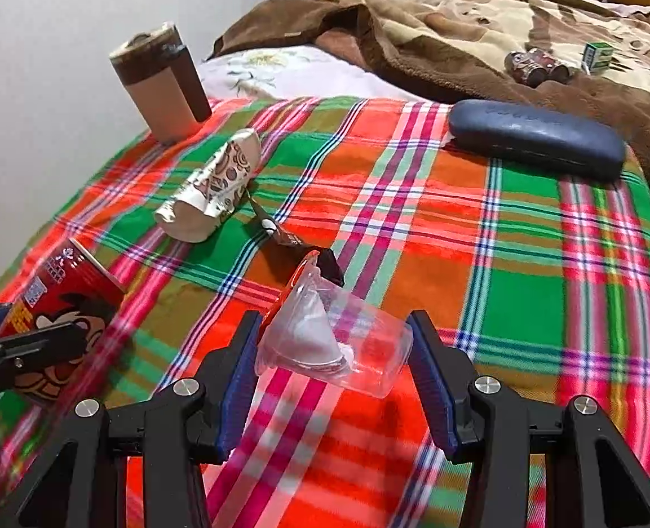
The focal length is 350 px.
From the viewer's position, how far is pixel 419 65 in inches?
17.76

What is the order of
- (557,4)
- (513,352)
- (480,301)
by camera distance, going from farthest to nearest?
(557,4) > (480,301) > (513,352)

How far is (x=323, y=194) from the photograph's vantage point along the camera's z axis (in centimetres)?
24.0

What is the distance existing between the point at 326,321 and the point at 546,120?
0.234 metres

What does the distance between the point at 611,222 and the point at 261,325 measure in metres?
0.215

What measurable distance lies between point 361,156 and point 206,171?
0.119 metres

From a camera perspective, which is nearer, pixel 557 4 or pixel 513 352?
pixel 513 352

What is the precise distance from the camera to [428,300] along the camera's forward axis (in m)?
0.169

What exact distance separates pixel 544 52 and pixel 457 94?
10.71 inches

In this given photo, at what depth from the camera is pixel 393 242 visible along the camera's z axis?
19.9 cm

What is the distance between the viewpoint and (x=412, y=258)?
188 mm

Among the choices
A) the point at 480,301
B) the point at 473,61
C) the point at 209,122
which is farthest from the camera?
the point at 473,61

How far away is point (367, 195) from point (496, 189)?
0.088 m

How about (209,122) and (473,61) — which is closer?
(209,122)

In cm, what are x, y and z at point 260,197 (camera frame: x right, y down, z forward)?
(-4.9, -4.9, 25.3)

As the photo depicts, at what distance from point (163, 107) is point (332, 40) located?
48.3cm

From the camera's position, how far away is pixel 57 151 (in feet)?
2.962

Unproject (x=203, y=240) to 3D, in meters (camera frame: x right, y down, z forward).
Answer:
(-0.083, -0.015, 0.228)

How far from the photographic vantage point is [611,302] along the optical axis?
136 mm

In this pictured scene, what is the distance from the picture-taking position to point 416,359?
0.107 m

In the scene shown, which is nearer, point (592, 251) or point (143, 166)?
point (592, 251)

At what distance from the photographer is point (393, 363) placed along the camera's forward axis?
114 millimetres

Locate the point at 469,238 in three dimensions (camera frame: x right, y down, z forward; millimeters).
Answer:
(83, -14, 188)
